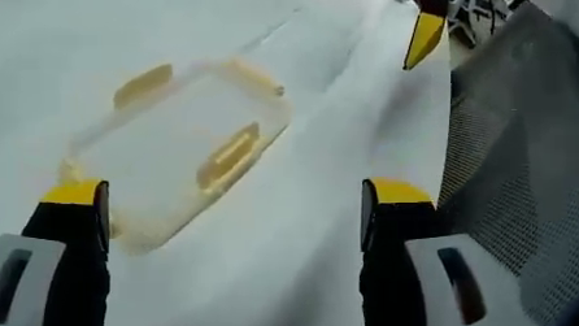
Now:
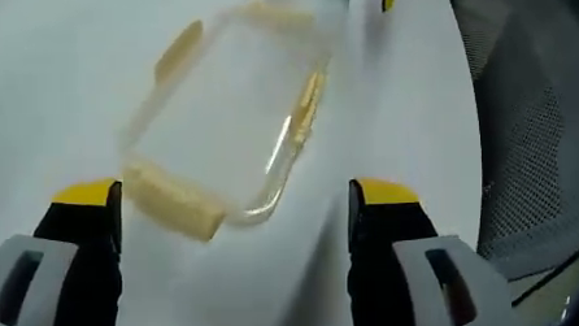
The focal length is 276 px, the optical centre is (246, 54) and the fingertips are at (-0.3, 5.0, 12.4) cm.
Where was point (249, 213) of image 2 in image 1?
[144, 238]
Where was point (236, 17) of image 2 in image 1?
[212, 70]
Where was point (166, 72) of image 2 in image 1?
[126, 100]
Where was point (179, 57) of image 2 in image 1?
[141, 92]
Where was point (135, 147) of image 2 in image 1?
[82, 152]
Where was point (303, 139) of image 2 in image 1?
[219, 191]
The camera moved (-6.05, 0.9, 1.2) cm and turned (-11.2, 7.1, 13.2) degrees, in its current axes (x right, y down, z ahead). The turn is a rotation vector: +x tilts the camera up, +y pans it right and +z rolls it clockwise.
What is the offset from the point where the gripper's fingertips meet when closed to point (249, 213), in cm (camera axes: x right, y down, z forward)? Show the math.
Same point in image 1: (144, 238)
Lens distortion: too large to triangulate
Depth ≈ 13.9 cm
Right of the camera ≈ 0.2 cm
Down from the camera ≈ 9.1 cm
Offset = (right, down, depth) − fingertips = (0.2, 9.1, 13.9) − (-0.3, 5.0, 12.4) = (0.5, 4.1, 1.5) cm
Between the fingers? no
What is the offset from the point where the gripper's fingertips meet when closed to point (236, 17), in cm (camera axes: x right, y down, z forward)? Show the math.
Same point in image 1: (212, 70)
Lens distortion: small
With the camera's turn undone = (212, 70) rotated by (11.2, -7.1, -13.2) degrees = (175, 28)
Shift in x = 175 − 236 = -61 px
Pixels from centre = 175 − 246 = -71 px
Depth = (focal length × move right − pixels from centre × move ahead) / shift = (276 × (-6.05) − (-71) × 1.2) / (-61) = (-1669.8 − (-85.2)) / (-61) = -1584.6 / (-61) = 26.0 cm
Right of the camera = (x − centre x) × depth / focal length = (236 − 246) × 26.0 / 276 = -0.9 cm
Down from the camera = (y − centre y) × depth / focal length = (17 − 54) × 26.0 / 276 = -3.5 cm
Offset = (right, down, depth) − fingertips = (-0.9, -3.5, 26.0) − (-0.3, 5.0, 12.4) = (-0.6, -8.5, 13.6) cm
Between the fingers? no
